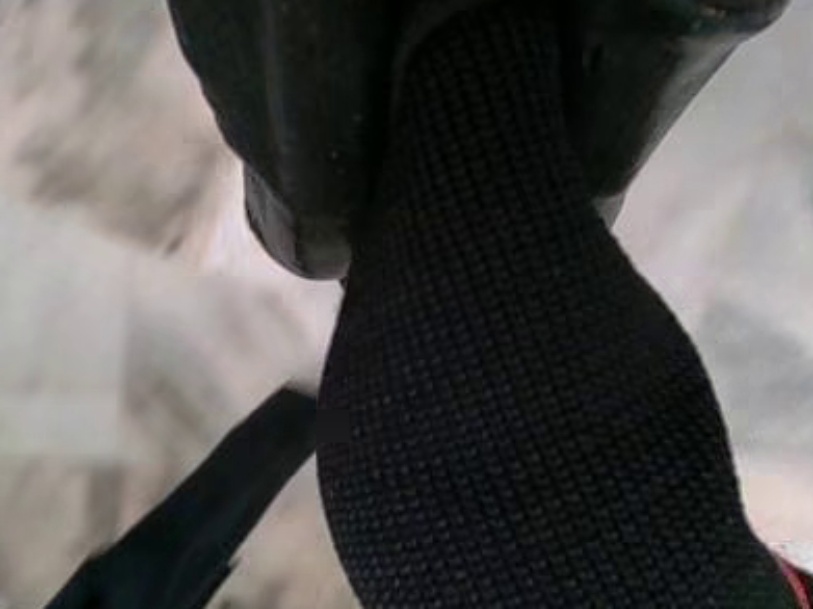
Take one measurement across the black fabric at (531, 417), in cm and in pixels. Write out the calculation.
Actual size ≈ 2.9 cm
Opposite edges: (325, 505), (693, 349)
Size in the image = √((693 − 325)² + (505 − 349)²) = 400 px
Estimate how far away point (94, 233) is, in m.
0.986
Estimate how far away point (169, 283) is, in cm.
99.2
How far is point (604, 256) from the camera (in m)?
0.060
